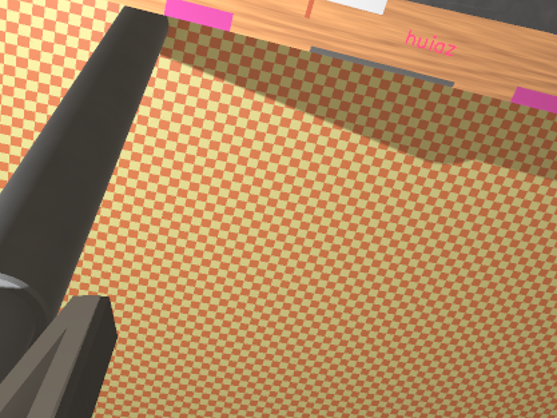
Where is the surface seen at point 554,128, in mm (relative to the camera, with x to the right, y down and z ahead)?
(575, -166, 1314)

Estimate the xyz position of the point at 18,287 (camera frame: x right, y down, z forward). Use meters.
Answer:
(-0.196, 0.059, 0.502)

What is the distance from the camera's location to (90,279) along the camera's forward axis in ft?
4.886

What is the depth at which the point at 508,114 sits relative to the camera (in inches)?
50.91

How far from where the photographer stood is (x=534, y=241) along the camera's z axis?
4.822ft

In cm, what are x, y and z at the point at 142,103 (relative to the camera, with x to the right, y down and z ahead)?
(-26.4, -20.6, 126.0)

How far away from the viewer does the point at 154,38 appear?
3.422ft

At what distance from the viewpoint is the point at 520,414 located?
179.0 centimetres

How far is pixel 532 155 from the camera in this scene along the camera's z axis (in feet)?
4.420

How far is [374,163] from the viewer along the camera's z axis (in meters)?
1.347

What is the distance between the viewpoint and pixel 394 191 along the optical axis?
1386mm

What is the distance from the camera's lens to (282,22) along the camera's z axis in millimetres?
417
